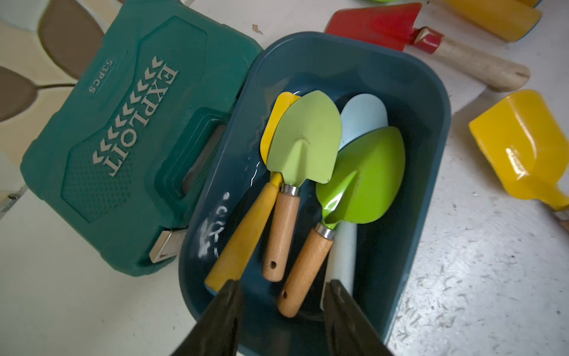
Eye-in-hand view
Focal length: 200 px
Prompt: Give the sideways, vertical and forward/back distances from the fingertips to the green case near (111, 156). A rough figure will do. Don't use digits.
Response: left by seventeen centimetres; up by two centimetres; forward by twelve centimetres

